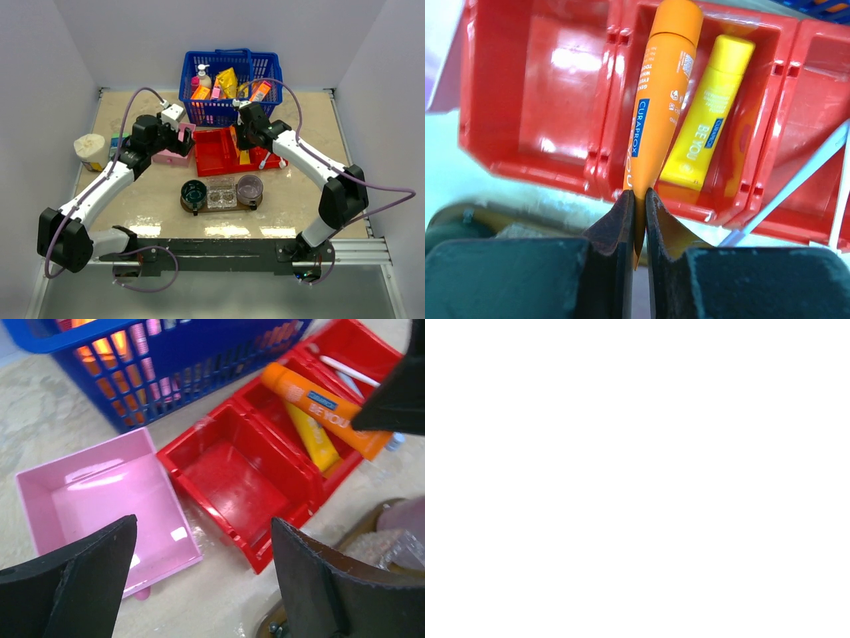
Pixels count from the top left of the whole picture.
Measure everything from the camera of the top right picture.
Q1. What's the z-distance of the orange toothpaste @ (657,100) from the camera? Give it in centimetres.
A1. Roughly 13.9 cm

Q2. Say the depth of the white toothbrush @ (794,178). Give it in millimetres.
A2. Roughly 245 mm

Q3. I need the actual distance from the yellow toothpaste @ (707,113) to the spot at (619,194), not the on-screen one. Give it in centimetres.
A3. Roughly 10.2 cm

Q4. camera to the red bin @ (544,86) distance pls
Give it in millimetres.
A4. Roughly 274 mm

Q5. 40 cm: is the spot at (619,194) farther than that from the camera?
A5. No

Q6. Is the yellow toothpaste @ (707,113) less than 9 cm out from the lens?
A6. No

